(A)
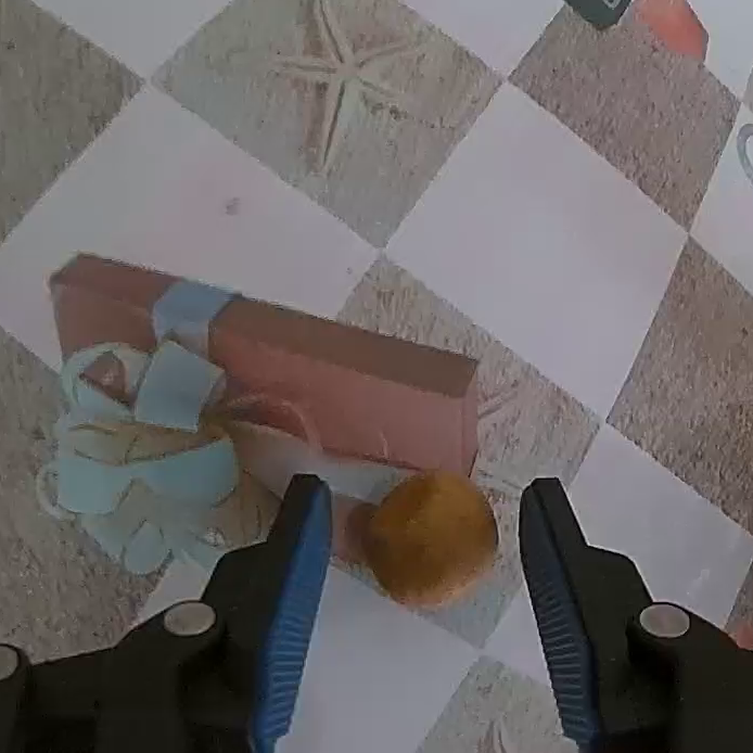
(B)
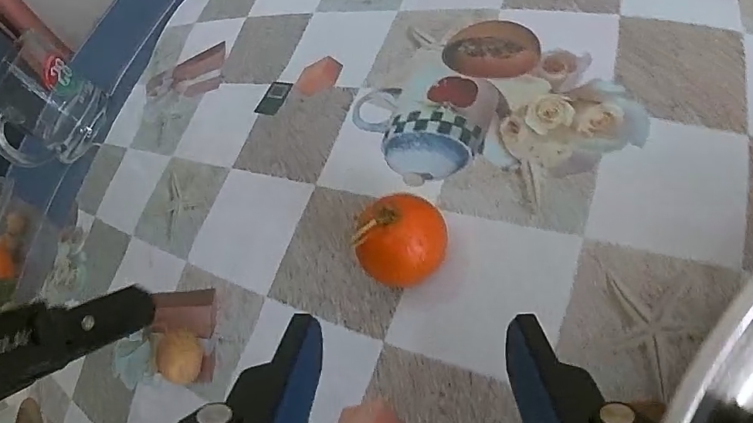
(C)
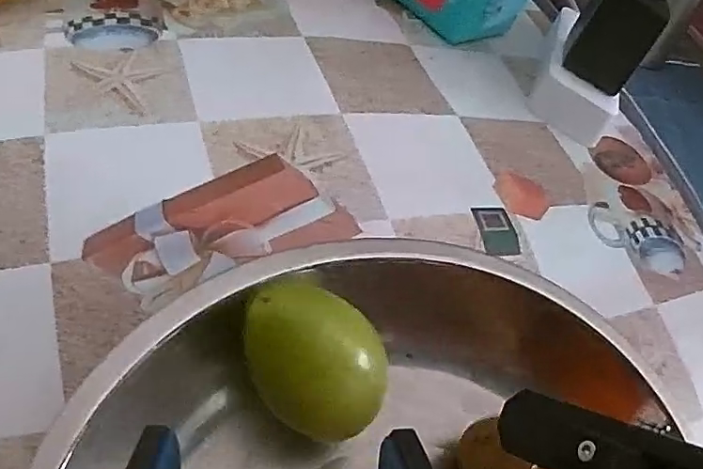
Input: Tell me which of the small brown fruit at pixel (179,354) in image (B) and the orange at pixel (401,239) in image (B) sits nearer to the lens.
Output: the orange
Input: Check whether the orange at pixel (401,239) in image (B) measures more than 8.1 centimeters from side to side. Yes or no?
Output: no
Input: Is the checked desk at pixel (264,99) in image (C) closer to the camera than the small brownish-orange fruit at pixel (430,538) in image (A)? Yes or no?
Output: no
